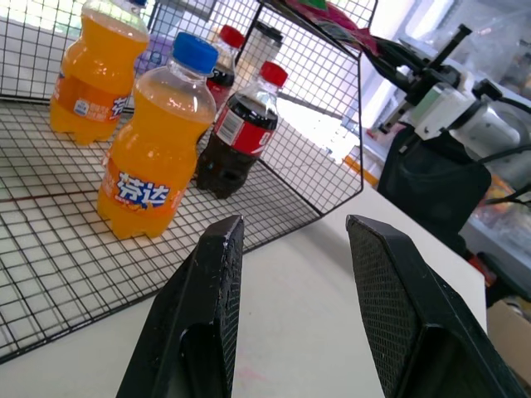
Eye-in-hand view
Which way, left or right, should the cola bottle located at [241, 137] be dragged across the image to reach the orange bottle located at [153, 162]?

left

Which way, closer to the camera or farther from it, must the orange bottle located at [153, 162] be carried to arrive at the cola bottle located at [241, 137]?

farther

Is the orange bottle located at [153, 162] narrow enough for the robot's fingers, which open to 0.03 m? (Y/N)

N.

